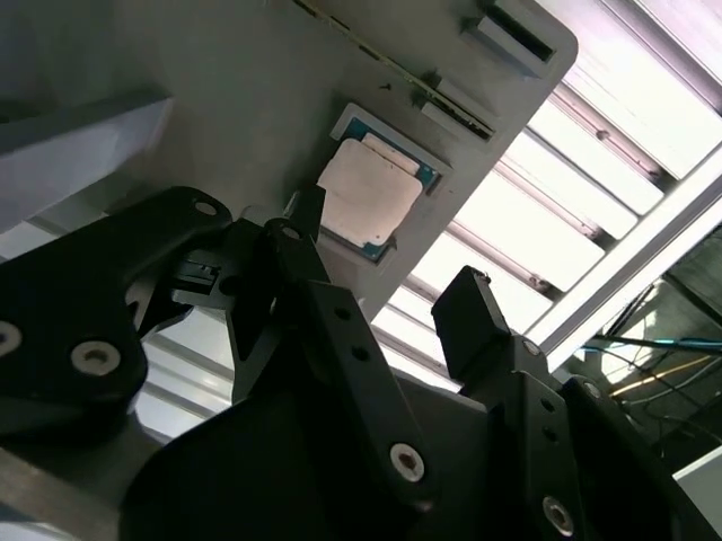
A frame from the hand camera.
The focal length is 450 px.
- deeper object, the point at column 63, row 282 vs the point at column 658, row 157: point at column 658, row 157
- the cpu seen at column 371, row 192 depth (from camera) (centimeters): 21
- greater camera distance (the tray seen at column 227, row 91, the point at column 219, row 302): tray seen at column 227, row 91
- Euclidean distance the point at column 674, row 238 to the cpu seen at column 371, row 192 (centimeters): 17
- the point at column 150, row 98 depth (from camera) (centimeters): 19
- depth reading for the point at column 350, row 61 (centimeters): 19
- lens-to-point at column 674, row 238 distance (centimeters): 24
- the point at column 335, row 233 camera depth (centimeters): 22
